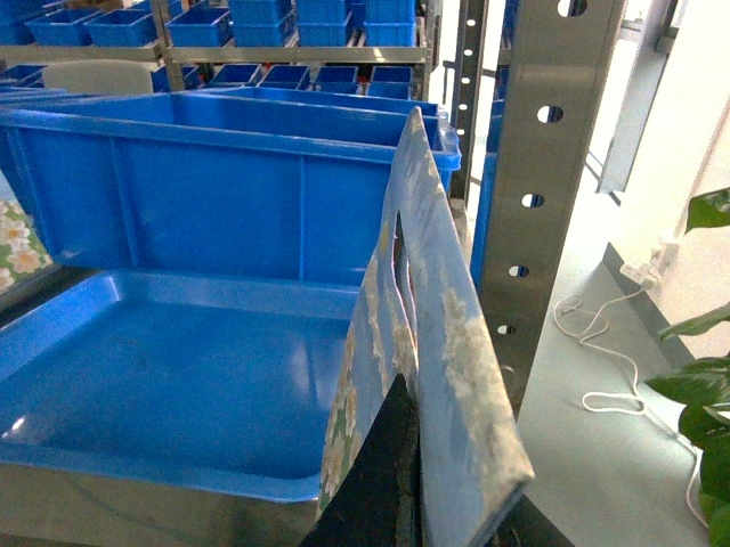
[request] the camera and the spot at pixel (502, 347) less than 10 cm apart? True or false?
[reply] False
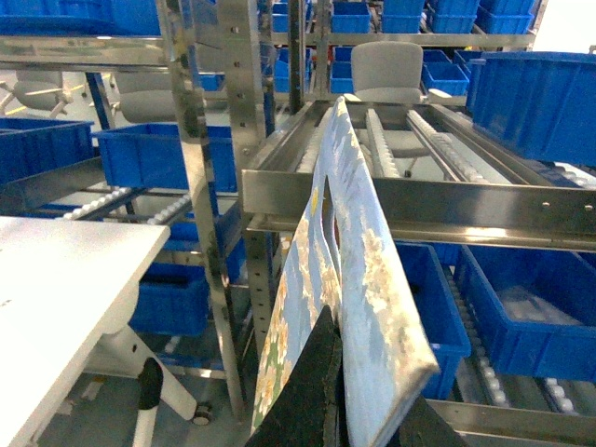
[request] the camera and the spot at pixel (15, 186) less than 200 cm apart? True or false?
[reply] True
